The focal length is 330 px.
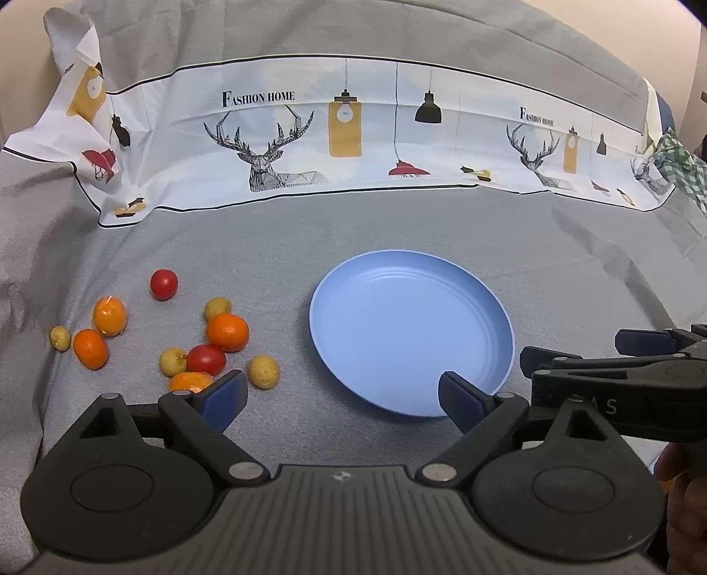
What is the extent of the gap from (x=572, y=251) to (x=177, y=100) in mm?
708

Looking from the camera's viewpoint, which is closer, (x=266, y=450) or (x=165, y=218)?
(x=266, y=450)

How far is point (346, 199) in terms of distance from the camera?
47.8 centimetres

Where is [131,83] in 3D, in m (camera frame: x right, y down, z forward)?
(-0.362, -0.359, 0.381)

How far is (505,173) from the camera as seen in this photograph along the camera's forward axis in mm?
607

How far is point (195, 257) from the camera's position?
1.205 feet

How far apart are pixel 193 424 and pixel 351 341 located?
0.775 ft

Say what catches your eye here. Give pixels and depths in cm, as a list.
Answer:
- plate (411, 336): 31.7 cm

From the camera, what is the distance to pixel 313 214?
0.45 metres

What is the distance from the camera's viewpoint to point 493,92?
1.815ft

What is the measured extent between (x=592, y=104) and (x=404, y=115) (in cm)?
60.8

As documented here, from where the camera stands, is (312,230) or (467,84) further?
(467,84)

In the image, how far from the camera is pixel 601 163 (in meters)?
0.70

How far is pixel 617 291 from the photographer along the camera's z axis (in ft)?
1.31

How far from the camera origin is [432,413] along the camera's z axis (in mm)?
248

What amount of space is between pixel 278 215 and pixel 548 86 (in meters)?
0.71

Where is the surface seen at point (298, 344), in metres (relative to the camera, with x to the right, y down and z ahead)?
(-0.044, 0.045, 0.305)

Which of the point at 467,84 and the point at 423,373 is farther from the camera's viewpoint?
the point at 467,84
